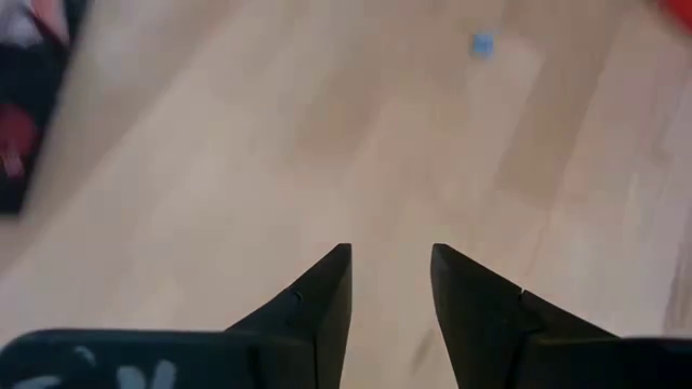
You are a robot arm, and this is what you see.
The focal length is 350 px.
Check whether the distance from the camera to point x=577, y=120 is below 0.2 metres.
no
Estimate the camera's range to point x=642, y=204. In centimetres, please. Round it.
27 centimetres
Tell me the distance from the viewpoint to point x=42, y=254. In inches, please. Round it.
8 inches
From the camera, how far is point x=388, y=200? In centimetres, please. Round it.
25 centimetres
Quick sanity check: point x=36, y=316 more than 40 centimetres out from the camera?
no
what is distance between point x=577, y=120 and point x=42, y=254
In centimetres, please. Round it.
39 centimetres
